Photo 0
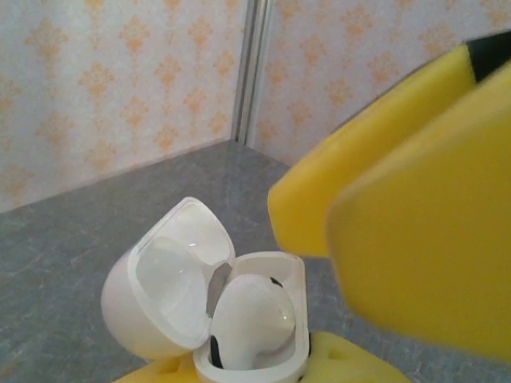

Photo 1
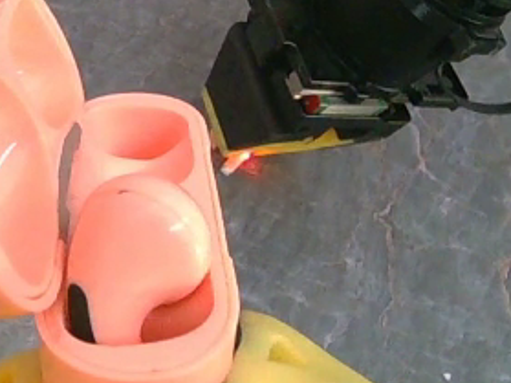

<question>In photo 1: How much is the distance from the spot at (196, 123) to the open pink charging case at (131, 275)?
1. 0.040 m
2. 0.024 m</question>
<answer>1. 0.040 m</answer>
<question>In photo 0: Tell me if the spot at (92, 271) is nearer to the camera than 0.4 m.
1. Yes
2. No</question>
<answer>2. No</answer>
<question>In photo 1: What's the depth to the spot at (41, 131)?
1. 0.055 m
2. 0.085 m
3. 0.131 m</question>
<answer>2. 0.085 m</answer>
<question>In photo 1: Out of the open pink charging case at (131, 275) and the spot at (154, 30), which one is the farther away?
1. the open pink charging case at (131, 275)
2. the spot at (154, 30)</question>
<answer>2. the spot at (154, 30)</answer>
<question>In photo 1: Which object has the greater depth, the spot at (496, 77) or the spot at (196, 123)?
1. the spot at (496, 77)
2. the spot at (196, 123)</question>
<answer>1. the spot at (496, 77)</answer>
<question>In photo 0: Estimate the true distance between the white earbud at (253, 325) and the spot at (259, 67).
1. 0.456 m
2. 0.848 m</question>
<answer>2. 0.848 m</answer>
